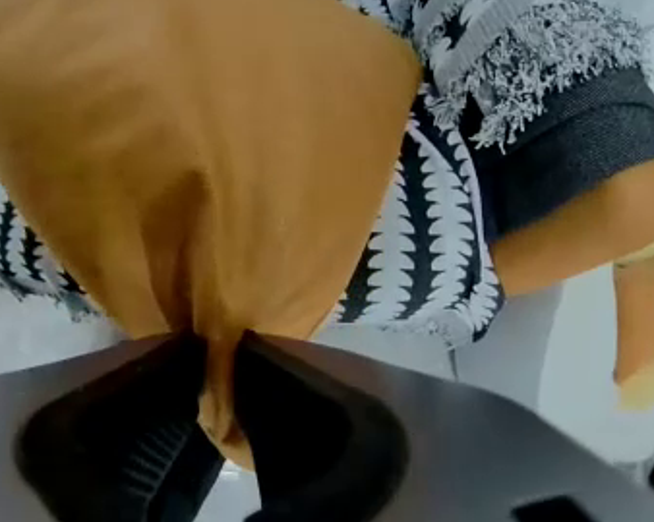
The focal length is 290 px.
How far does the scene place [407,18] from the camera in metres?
0.302

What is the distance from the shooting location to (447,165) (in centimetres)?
29.9

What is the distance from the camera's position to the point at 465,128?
0.866ft

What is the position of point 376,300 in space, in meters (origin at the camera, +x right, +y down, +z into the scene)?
(0.053, 0.043, 0.338)

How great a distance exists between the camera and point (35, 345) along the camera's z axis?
0.481 meters

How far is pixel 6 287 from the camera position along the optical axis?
10.01 inches

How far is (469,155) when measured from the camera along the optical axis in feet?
0.933

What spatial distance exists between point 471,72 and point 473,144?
64 mm

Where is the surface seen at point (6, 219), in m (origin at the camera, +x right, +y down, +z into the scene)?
(-0.409, -0.028, 0.230)

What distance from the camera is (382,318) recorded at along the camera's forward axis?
1.182ft

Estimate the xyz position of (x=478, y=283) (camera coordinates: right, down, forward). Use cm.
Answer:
(16.1, 2.7, 32.5)

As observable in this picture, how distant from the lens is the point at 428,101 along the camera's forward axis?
0.297m

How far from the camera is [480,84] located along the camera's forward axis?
8.83 inches
